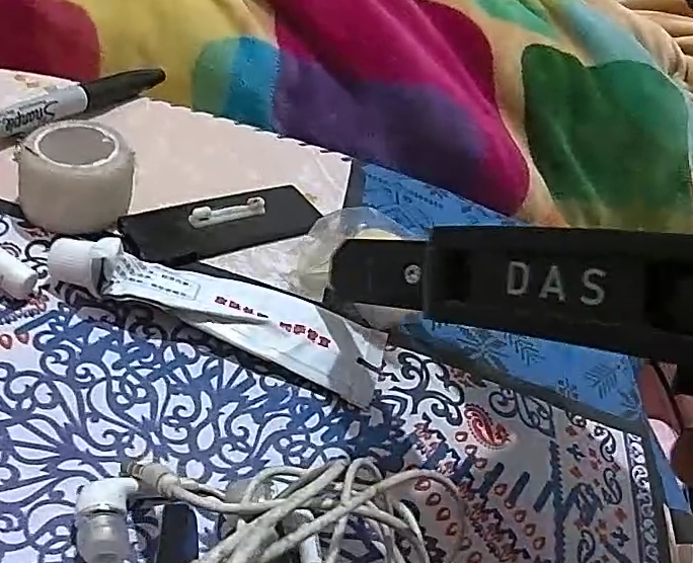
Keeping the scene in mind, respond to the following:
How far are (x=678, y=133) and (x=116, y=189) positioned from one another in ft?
1.204

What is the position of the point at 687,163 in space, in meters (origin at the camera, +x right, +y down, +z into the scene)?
(0.240, -0.088, 0.382)

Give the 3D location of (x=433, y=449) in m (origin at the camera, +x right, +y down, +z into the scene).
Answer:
(0.026, 0.048, 0.177)

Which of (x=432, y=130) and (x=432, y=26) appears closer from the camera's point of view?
(x=432, y=130)

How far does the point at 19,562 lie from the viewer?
0.362 feet

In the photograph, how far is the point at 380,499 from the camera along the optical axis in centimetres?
15.3

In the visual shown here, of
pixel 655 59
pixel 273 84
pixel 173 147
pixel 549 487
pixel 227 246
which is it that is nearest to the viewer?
pixel 549 487

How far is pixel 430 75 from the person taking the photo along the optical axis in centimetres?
33.3

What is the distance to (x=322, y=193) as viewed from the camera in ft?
0.826

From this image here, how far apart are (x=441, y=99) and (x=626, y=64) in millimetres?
166

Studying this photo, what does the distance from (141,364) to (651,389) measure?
1.012 feet

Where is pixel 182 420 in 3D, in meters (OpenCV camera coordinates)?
(-0.042, 0.036, 0.153)

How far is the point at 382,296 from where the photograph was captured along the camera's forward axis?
15.9cm

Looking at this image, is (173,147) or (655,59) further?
(655,59)

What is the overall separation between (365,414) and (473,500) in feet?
0.133

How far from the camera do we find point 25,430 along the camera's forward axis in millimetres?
134

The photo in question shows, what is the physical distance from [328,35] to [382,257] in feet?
0.715

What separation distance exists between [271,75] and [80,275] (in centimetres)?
19.8

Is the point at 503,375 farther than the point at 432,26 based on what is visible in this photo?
No

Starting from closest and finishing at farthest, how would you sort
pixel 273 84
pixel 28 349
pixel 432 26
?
1. pixel 28 349
2. pixel 273 84
3. pixel 432 26

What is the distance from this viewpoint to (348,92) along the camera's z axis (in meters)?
0.332

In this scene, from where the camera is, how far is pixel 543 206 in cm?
34.7

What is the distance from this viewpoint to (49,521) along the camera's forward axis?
0.120 m
